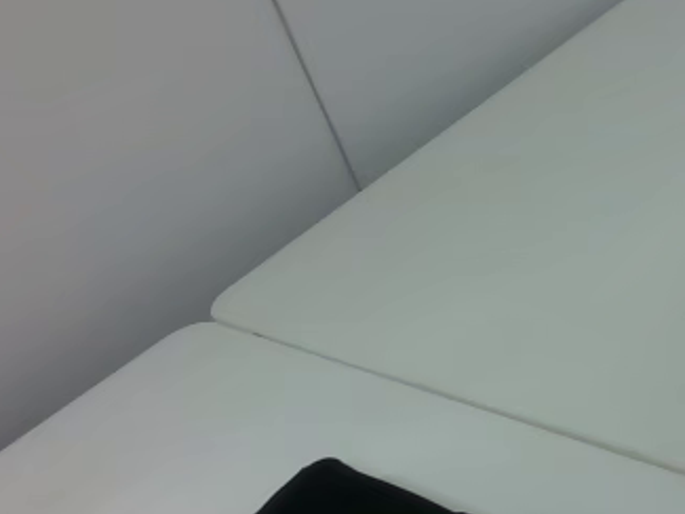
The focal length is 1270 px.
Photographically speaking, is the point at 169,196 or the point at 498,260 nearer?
the point at 498,260

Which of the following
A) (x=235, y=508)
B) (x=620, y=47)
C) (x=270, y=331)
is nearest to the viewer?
(x=235, y=508)

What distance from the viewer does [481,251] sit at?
0.805 metres

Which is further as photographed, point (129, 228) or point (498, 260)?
point (129, 228)

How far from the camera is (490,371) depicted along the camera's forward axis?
67.8 centimetres

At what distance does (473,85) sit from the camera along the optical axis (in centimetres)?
107.0

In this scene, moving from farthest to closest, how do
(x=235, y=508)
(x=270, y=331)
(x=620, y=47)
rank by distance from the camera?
(x=620, y=47)
(x=270, y=331)
(x=235, y=508)

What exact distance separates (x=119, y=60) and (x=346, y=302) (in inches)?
9.58

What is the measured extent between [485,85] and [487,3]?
67 mm

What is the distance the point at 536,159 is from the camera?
898mm

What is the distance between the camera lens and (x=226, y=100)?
0.961 meters

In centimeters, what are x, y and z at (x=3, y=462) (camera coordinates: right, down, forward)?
(-21.2, 13.0, 82.7)

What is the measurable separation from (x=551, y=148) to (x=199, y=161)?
259 mm

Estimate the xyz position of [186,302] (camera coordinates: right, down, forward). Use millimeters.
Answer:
(-117, 34, 978)

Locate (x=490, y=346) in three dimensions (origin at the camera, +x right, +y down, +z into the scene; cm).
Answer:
(8.1, 4.9, 70.0)

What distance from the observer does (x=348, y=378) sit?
736 mm

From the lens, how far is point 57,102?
2.953ft

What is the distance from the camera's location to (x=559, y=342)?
67.3cm

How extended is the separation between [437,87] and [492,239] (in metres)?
0.268

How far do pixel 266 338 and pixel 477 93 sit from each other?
34.9cm

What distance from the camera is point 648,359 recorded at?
2.050ft

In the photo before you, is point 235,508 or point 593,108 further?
point 593,108

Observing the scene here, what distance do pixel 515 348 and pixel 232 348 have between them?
0.726 ft
